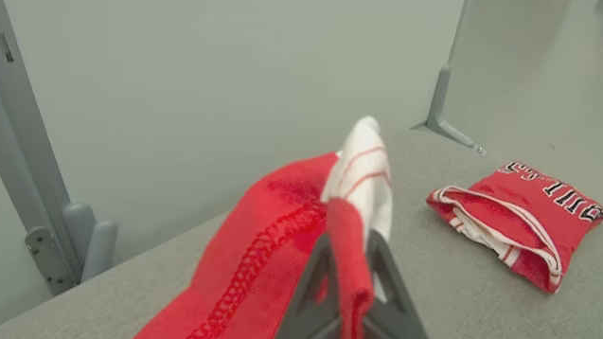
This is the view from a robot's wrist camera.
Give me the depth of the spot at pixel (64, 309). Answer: 42.7 cm
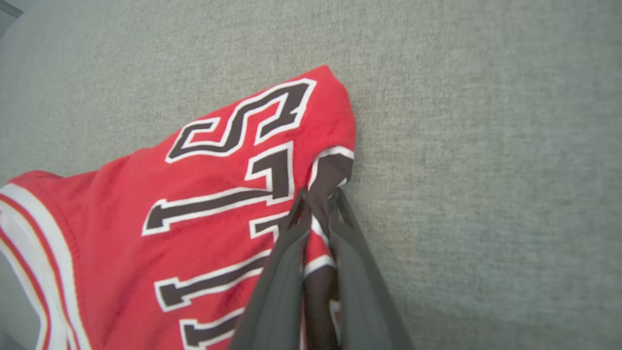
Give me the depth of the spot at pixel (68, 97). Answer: 19.9 cm
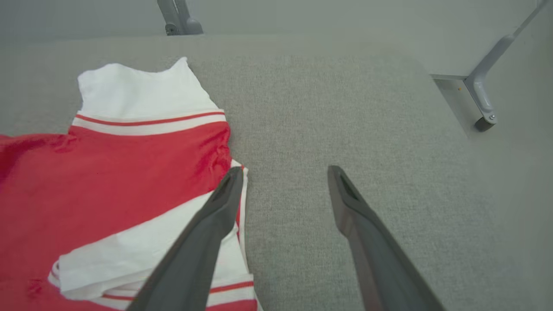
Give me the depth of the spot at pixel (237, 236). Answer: 17.9 cm
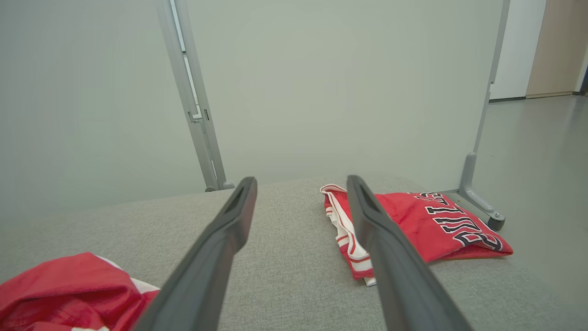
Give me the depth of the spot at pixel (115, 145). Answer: 72.1 cm
